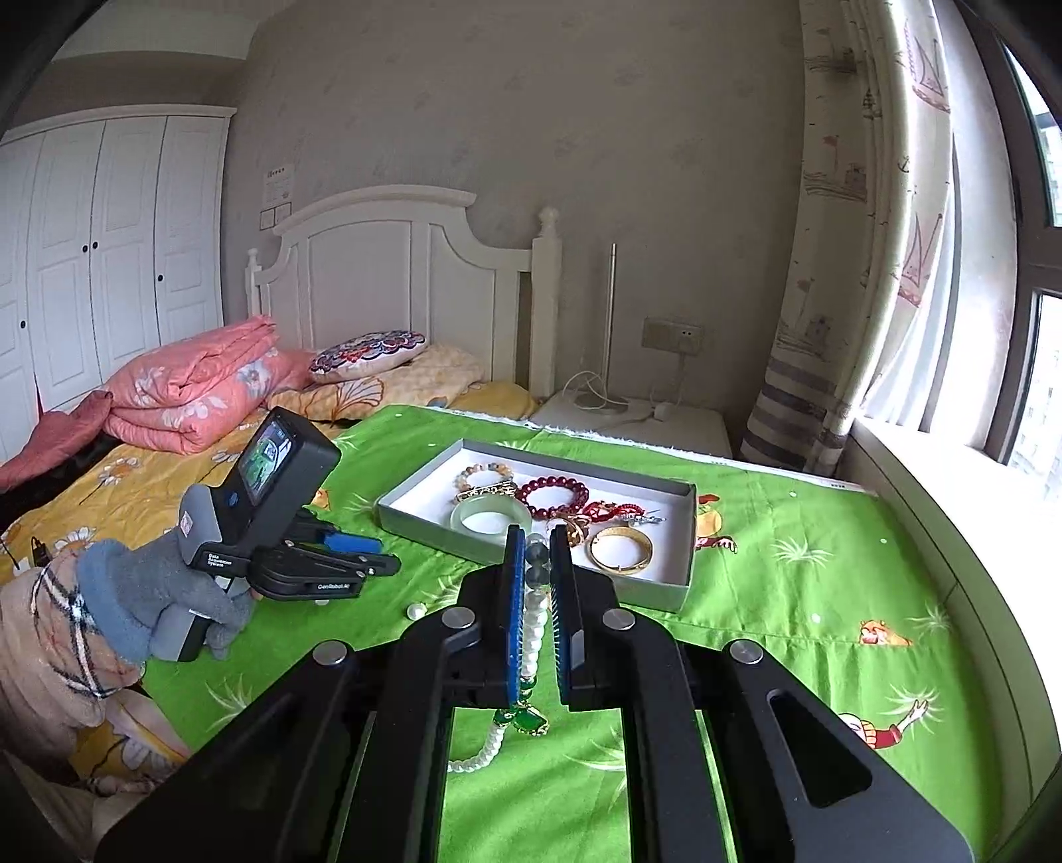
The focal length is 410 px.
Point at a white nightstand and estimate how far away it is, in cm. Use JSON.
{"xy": [695, 429], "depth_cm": 101.2}
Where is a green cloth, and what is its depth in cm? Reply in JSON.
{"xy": [824, 561], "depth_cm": 33.5}
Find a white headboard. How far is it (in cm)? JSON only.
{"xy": [381, 255], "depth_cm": 128.0}
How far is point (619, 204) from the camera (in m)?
1.02
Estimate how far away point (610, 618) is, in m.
0.08
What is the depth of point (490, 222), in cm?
116.0
